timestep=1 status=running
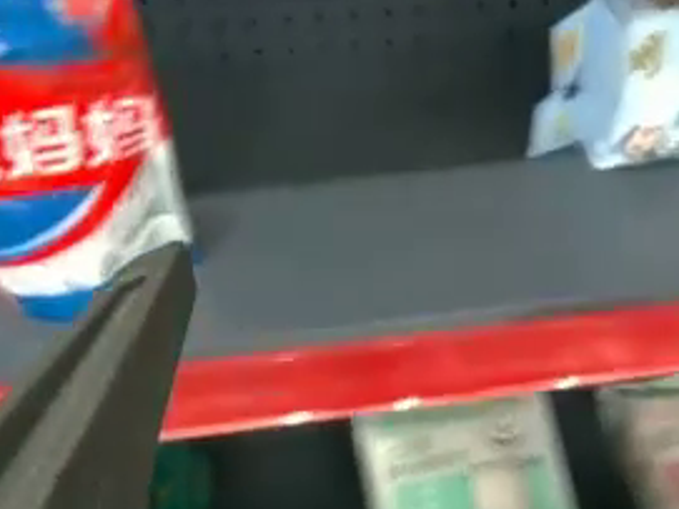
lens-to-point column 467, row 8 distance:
0.645m
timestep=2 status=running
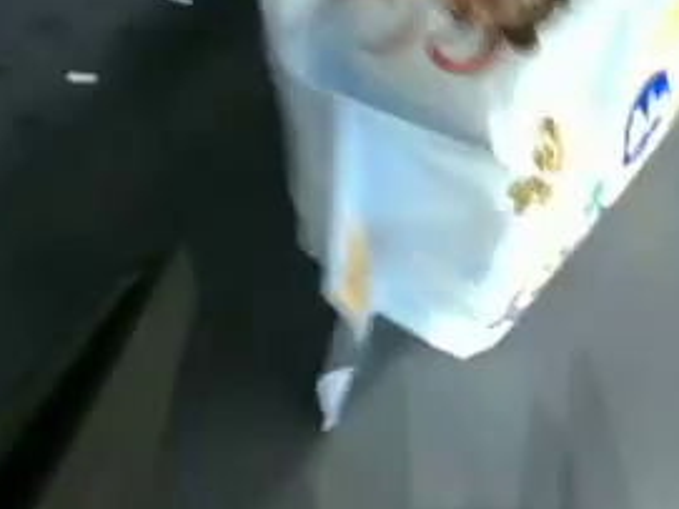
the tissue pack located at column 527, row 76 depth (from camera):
0.174m
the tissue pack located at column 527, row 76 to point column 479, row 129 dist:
0.018m
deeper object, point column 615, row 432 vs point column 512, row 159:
Point column 615, row 432
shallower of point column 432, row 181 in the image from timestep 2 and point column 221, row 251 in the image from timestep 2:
Point column 432, row 181 in the image from timestep 2
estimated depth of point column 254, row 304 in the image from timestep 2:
0.278m
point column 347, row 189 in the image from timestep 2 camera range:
0.182m
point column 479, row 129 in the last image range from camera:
0.168m
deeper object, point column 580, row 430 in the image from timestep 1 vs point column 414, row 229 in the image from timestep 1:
Point column 580, row 430 in the image from timestep 1
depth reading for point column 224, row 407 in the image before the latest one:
0.416m
